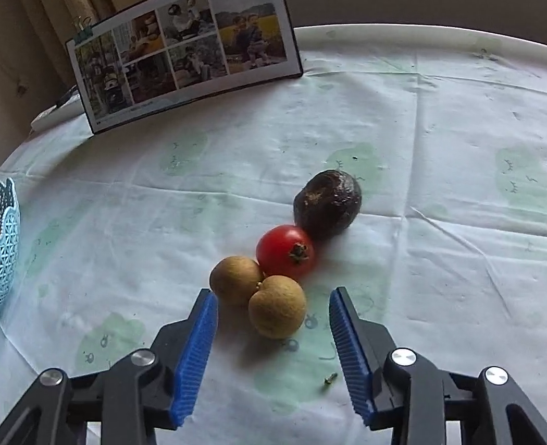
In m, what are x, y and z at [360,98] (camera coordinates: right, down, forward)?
(0.079, -0.111, 0.266)

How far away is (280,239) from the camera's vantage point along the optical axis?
154 millimetres

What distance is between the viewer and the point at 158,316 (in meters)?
0.17

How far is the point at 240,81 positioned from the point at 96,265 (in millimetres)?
250

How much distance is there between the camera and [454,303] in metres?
0.13

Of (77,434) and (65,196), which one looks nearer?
(77,434)

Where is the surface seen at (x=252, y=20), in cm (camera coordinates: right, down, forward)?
(-2.3, -22.1, 30.0)

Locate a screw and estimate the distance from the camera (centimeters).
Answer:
[330,379], 12.6 centimeters

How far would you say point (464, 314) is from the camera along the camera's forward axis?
126 millimetres

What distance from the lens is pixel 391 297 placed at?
0.14m

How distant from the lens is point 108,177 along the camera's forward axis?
0.951ft

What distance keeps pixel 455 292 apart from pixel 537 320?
0.05 metres

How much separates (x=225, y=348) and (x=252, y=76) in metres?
0.29

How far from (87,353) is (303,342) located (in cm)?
13.1

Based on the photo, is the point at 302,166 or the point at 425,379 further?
the point at 302,166

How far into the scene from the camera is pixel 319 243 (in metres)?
0.18

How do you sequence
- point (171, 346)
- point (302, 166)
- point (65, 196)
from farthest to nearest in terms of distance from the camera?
point (65, 196)
point (302, 166)
point (171, 346)

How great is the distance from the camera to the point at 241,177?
233 mm
